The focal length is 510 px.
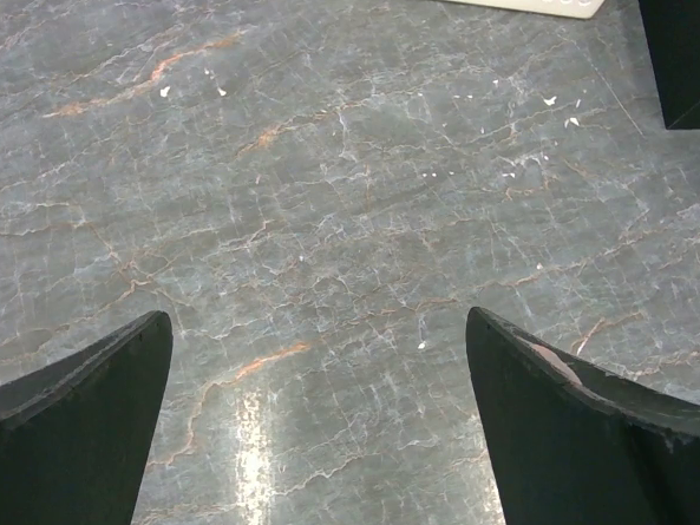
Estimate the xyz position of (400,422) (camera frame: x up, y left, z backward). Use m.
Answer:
(-0.108, -0.034, -0.347)

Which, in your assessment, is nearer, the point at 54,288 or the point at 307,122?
the point at 54,288

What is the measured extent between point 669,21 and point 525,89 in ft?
0.390

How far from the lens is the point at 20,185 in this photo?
383mm

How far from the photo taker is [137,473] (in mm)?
118

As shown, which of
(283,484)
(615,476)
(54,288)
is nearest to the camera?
(615,476)

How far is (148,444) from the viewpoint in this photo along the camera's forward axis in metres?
0.126

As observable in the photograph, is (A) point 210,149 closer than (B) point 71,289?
No

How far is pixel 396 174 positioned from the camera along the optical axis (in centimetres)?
39.7

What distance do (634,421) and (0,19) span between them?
54.7 centimetres

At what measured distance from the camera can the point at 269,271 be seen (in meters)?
0.372

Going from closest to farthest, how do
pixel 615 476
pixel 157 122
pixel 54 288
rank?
pixel 615 476
pixel 54 288
pixel 157 122

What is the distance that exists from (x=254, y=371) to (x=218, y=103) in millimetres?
217

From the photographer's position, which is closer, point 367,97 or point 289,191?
point 289,191

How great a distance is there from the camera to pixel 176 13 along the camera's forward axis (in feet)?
1.416

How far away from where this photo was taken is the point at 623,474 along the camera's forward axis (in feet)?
0.241

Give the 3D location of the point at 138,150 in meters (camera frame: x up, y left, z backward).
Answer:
(0.089, 0.168, -0.395)

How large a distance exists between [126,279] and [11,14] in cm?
27.2

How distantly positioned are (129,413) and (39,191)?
34.3cm

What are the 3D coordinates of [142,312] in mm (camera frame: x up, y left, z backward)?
(-36, 150, -360)

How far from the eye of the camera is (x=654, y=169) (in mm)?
406

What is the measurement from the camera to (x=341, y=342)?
360 millimetres
